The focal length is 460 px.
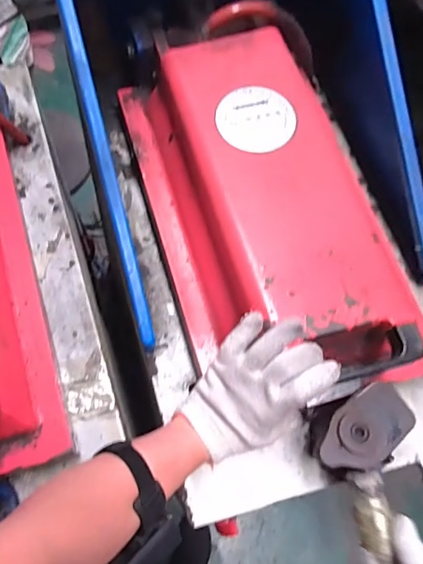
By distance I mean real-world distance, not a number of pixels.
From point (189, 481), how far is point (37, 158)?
512 millimetres

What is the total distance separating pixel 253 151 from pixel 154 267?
0.197 meters

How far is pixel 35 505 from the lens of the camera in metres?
0.318

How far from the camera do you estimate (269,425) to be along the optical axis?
47.3 cm

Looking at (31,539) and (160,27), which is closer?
(31,539)

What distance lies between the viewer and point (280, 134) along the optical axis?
0.581 m

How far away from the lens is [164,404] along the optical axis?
574 millimetres

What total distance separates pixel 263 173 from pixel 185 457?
13.10 inches

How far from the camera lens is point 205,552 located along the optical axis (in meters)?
1.234

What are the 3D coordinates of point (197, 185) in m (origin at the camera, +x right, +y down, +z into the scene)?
(-0.021, -0.120, 0.583)

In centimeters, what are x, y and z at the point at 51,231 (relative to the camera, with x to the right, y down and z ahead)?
(-23.5, -7.3, 64.7)

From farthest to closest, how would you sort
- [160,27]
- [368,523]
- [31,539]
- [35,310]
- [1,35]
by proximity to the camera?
[1,35] → [160,27] → [35,310] → [368,523] → [31,539]

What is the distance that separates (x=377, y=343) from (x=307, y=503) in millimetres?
955

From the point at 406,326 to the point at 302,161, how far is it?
0.218 meters

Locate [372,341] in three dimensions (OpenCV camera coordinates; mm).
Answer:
(176, 68, 553)

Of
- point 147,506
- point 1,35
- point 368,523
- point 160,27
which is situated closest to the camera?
point 147,506

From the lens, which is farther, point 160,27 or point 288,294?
point 160,27

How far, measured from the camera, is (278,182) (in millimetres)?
560

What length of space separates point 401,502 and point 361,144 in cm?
115.9

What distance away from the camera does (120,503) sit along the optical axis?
14.11 inches

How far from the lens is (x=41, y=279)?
2.013 ft

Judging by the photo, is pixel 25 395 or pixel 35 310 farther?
pixel 35 310

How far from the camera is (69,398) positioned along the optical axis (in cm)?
56.1
